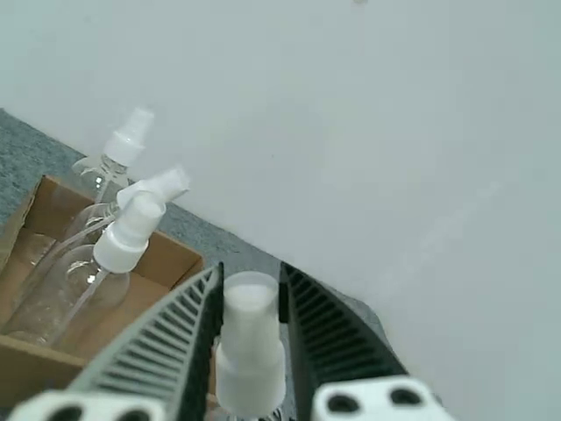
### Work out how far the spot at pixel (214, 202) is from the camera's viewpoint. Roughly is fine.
About 24 inches

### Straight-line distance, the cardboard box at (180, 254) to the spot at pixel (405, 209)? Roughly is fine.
About 17 inches

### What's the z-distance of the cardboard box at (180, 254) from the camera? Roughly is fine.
About 16 inches

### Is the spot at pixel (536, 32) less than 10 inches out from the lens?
No

